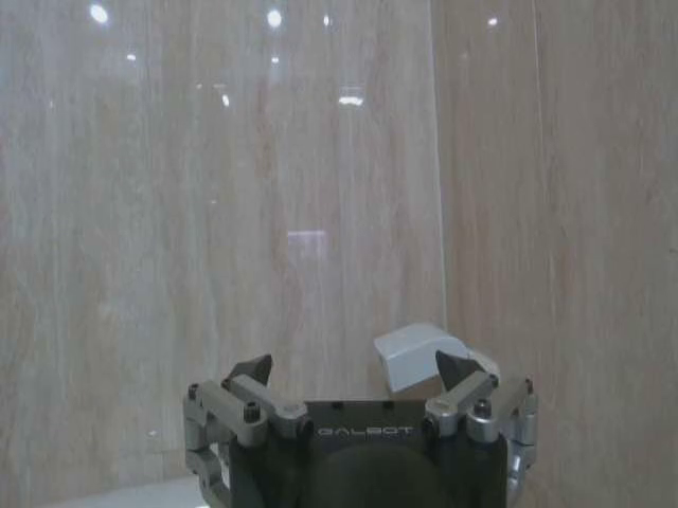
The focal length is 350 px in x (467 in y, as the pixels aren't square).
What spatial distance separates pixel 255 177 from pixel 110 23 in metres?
0.285

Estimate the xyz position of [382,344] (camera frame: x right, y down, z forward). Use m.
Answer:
(0.057, 0.086, 0.474)

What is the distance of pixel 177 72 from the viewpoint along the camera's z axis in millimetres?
521

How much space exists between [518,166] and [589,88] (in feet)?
0.359

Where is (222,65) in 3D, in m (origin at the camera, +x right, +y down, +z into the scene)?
(-0.187, -0.232, 0.530)

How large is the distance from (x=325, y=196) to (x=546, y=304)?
31.4cm

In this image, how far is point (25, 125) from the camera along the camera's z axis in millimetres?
487

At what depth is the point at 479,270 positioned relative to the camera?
0.511 m

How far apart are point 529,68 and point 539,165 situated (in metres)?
0.086

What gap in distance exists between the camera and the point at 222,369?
1.590 feet

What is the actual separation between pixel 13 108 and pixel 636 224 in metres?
0.760

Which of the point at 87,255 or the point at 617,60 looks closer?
the point at 617,60

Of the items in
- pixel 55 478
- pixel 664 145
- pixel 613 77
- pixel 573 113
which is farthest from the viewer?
pixel 55 478

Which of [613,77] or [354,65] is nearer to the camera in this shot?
[613,77]

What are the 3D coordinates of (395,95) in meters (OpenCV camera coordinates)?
(0.088, -0.205, 0.557)

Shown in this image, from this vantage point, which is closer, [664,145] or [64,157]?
[664,145]

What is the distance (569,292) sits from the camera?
1.133 ft

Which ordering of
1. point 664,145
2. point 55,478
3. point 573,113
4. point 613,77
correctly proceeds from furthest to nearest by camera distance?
point 55,478
point 573,113
point 613,77
point 664,145

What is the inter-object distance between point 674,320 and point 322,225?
0.394 m

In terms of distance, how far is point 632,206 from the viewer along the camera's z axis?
27.6 cm

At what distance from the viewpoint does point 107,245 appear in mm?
486

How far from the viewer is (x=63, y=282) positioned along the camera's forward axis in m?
0.473

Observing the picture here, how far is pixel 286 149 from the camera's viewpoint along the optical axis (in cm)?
52.8
